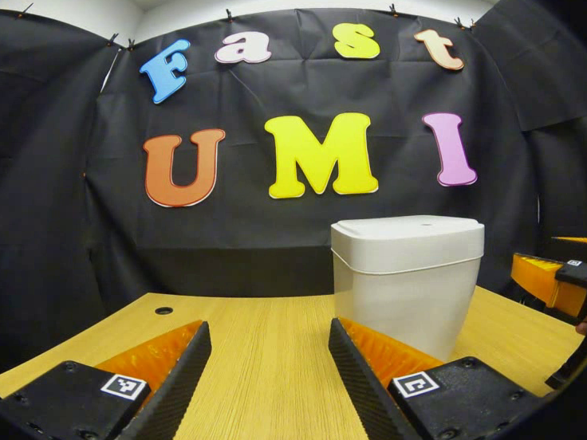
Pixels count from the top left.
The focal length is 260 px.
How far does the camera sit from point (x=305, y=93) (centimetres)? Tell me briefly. Measured from the camera, point (x=305, y=93) is 76.5 cm away.
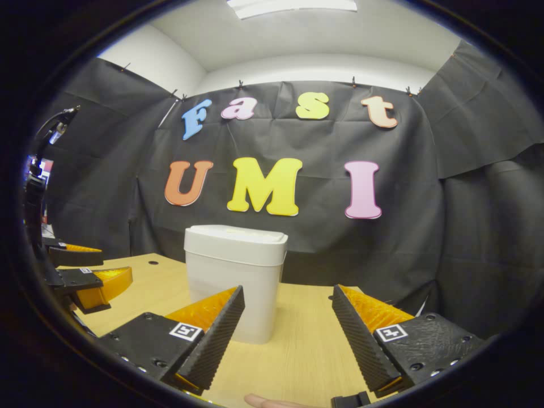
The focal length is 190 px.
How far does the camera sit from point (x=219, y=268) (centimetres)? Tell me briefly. Measured from the camera, point (x=219, y=268) is 30.2 cm away.
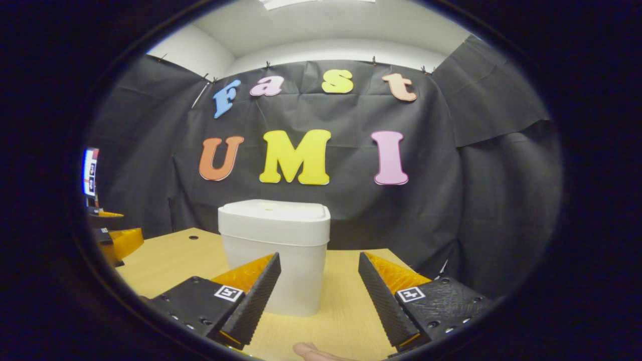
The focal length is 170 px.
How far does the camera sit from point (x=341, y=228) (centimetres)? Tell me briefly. Measured from the camera, point (x=341, y=228) is 72.7 cm away.
